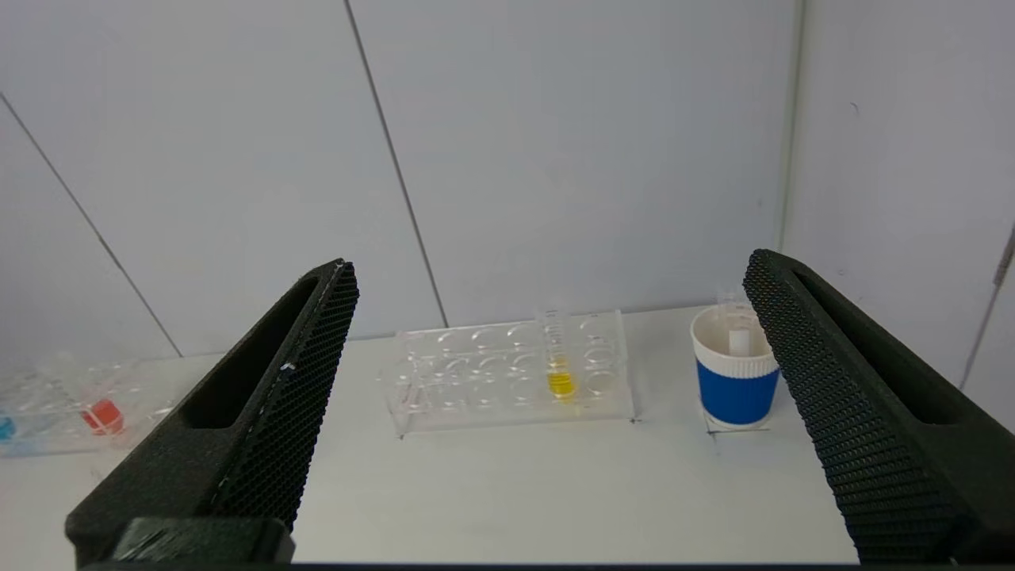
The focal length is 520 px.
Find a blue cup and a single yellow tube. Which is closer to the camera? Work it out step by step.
Blue cup: pixel (736, 373), depth ≈ 40.9 cm
Single yellow tube: pixel (561, 357), depth ≈ 49.3 cm
Compare the depths: 40.9 < 49.3
Answer: blue cup
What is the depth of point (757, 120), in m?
0.506
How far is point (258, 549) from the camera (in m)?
0.060
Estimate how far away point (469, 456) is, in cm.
48.3
